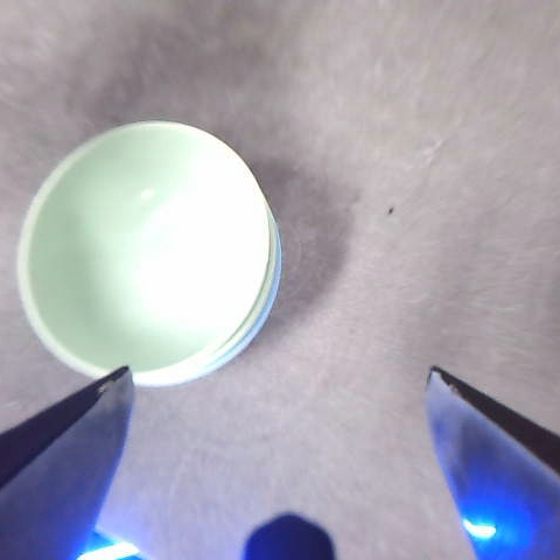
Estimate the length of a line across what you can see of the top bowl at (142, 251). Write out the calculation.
Physical size ≈ 14.8 cm
Edges: (21, 231), (280, 275)
Apparent size = sqrt((280 - 21)^2 + (275 - 231)^2) = 263 px
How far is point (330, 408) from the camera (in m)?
0.318
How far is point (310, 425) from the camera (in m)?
0.318
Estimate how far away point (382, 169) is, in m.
0.350
